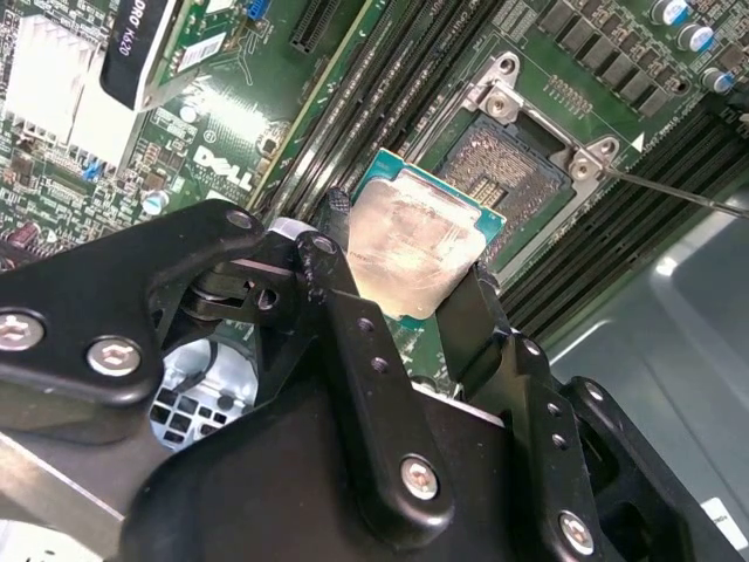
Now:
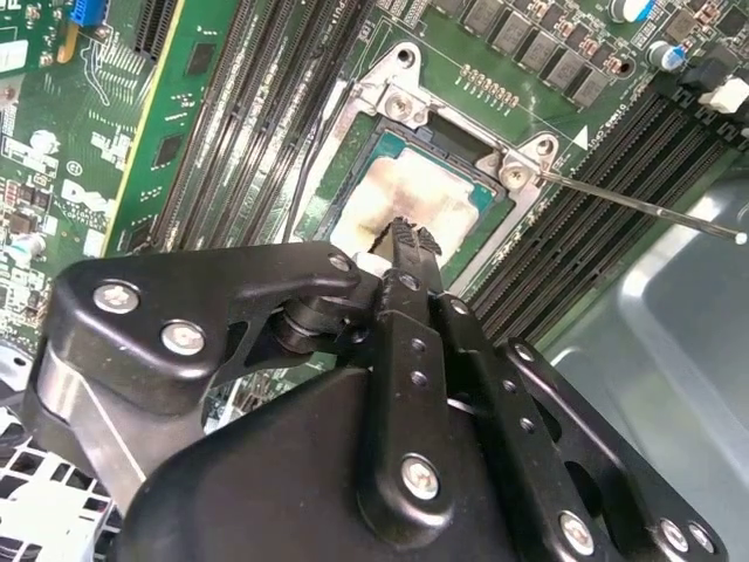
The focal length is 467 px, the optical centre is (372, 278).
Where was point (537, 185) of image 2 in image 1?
[598, 178]
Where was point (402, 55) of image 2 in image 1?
[503, 63]
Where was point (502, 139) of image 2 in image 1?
[574, 139]
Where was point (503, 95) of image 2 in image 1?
[580, 102]
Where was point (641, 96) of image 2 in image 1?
[692, 111]
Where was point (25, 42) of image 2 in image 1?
[224, 34]
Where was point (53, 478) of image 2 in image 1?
hidden
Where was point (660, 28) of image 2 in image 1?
[714, 57]
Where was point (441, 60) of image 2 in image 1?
[535, 70]
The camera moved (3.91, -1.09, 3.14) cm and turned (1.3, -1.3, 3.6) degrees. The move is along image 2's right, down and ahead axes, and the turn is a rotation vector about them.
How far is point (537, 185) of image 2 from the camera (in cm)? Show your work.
In image 1: (598, 178)
Lens distortion: small
With the camera's turn undone = (598, 178) rotated by (-1.3, 1.3, -3.6) degrees = (604, 174)
Shift in x = 604 - 537 = 67 px
Pixels from centre = 604 - 372 = 232 px
Depth = (focal length · move right - pixels from centre · move ahead) / shift = (467 · 3.91 - 232 · 3.14) / 67 = (1825.97 - 728.48) / 67 = 1097.49 / 67 = 16.4 cm
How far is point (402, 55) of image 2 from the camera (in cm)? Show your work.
In image 1: (503, 63)
Lens distortion: small
With the camera's turn undone = (503, 63) rotated by (-1.3, 1.3, -3.6) degrees = (500, 66)
Shift in x = 500 - 402 = 98 px
Pixels from centre = 500 - 372 = 128 px
Depth = (focal length · move right - pixels from centre · move ahead) / shift = (467 · 3.91 - 128 · 3.14) / 98 = (1825.97 - 401.92) / 98 = 1424.05 / 98 = 14.5 cm
